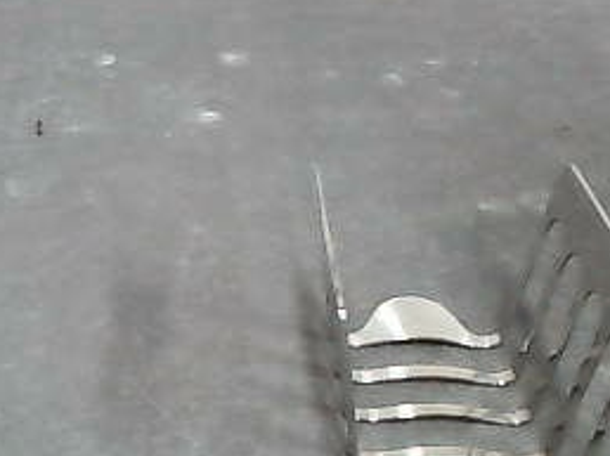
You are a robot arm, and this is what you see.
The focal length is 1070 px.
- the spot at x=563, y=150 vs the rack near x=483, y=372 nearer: the rack near x=483, y=372
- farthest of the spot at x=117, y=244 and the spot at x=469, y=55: the spot at x=469, y=55
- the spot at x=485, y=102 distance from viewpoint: 52.9 centimetres
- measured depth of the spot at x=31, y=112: 49.1 centimetres
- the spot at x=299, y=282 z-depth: 38.1 centimetres
